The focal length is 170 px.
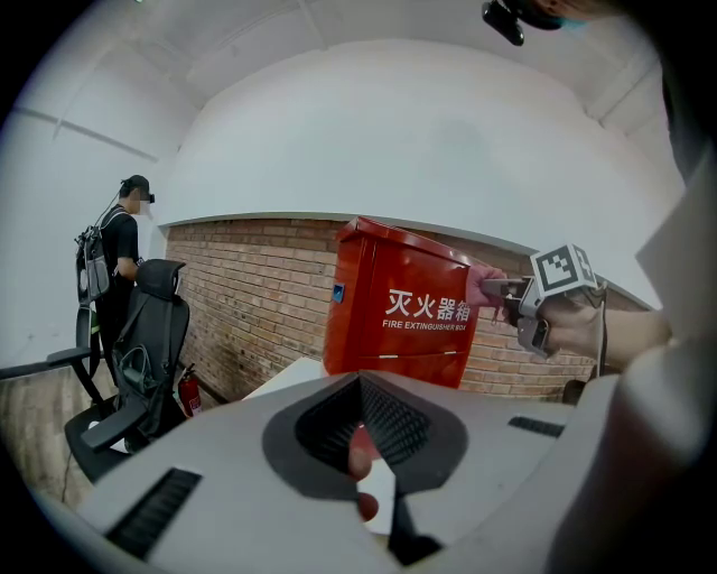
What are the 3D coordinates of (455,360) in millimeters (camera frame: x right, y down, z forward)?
(235, 174, 348)

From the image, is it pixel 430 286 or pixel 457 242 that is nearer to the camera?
pixel 430 286

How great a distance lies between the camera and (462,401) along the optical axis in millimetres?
64

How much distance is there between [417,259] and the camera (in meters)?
0.285

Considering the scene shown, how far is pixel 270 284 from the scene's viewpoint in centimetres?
87.3

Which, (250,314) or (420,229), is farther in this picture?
(250,314)

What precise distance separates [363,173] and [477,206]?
1.524 ft

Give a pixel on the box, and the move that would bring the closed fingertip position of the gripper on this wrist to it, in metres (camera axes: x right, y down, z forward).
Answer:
(402,308), offset (0.073, -0.015, 0.175)

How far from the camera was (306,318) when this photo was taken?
82.1 centimetres

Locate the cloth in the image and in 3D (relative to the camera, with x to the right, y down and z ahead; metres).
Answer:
[478,276], at (0.247, -0.021, 0.296)

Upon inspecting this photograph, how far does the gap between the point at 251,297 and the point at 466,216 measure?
1.135 metres

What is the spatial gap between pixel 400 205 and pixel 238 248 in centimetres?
98.4

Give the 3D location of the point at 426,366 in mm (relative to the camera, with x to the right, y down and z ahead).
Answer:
(146, 165, 318)

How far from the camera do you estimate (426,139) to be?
0.546 metres

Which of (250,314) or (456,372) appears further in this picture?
(250,314)

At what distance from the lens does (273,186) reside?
0.716 meters

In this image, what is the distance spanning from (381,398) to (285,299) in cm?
86.0

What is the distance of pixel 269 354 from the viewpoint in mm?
878

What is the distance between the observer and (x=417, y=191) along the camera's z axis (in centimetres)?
56.8
